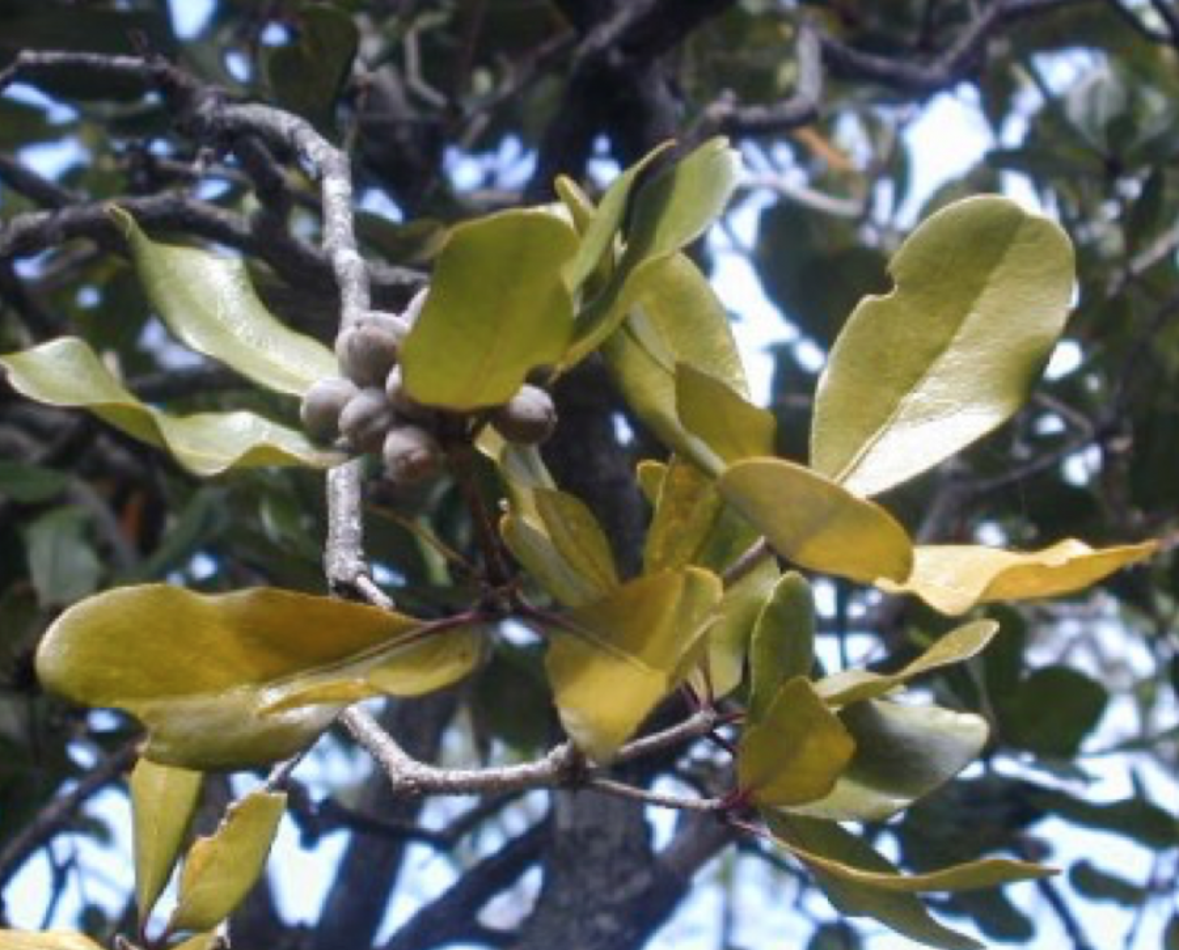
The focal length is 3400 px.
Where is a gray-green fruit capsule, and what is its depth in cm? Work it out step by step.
Pixel: (371, 347)
Edges: (349, 378), (394, 316)
Span in the image = sqrt((394 - 349)**2 + (378 - 316)**2) = 77 px
Actual span ~ 1.2 cm
Depth = focal length * actual span / span in the image = 3400 * 1.2 / 77 = 53.0 cm
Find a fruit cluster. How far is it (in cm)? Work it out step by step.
Pixel: (394, 413)
Edges: (316, 384), (546, 437)
Span in the image = sqrt((546 - 316)**2 + (437 - 384)**2) = 236 px
Actual span ~ 3.6 cm
Depth = focal length * actual span / span in the image = 3400 * 3.6 / 236 = 51.9 cm
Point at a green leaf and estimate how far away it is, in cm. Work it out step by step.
Pixel: (241, 667)
Edges: (37, 667), (477, 659)
Span in the image = sqrt((477 - 37)**2 + (667 - 659)**2) = 440 px
Actual span ~ 6.8 cm
Depth = focal length * actual span / span in the image = 3400 * 6.8 / 440 = 52.5 cm
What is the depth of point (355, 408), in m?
0.52
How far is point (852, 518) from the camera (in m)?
0.50
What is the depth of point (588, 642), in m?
0.52
